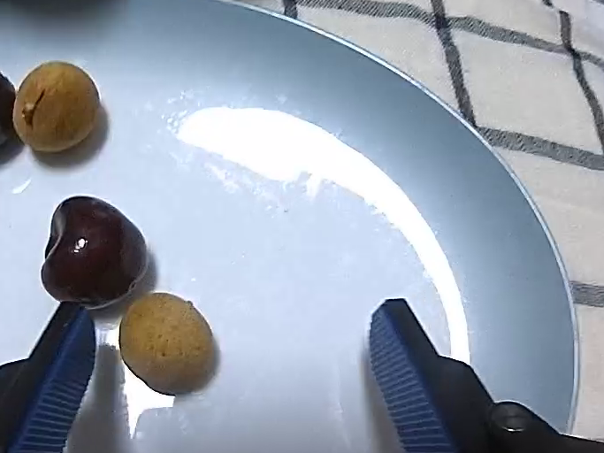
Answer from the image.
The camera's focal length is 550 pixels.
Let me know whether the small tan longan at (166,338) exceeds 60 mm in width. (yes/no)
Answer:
no
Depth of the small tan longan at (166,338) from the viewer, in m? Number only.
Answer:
0.121
